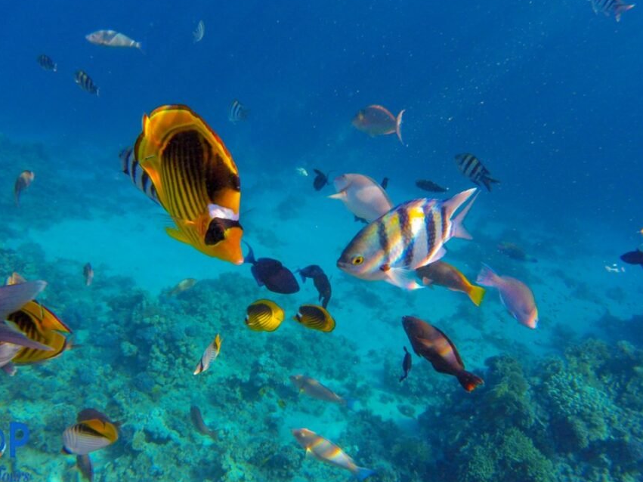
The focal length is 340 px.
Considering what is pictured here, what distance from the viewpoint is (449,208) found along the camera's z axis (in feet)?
6.74

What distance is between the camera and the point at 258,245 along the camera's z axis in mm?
20037

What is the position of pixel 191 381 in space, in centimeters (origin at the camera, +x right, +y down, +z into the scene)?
(-348, 378, 920)

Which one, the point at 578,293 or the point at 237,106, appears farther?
the point at 578,293

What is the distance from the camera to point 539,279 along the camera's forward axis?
75.5 ft

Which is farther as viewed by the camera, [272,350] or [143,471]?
[272,350]

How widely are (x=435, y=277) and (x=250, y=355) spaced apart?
27.9 feet

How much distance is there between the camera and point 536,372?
9938mm

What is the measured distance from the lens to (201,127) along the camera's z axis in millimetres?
865

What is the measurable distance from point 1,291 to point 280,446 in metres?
8.06

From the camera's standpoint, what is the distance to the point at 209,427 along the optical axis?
7990 mm

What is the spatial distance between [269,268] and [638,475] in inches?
412

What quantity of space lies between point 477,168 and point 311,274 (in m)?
3.08

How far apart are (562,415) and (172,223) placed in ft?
33.6

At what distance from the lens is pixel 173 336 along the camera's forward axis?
9411 mm

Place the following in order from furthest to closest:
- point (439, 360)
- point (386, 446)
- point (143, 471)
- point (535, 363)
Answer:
point (535, 363), point (386, 446), point (143, 471), point (439, 360)

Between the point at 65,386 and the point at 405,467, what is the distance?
8393 mm

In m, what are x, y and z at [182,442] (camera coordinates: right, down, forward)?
(-3.13, 4.55, 7.72)

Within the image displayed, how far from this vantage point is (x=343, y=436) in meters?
8.93

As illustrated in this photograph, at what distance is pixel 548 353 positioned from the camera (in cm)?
1515

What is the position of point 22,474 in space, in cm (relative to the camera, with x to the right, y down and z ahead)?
(-540, 421, 618)

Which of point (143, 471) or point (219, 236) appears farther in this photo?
point (143, 471)

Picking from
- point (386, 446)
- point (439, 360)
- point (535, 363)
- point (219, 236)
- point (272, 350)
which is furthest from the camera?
point (535, 363)
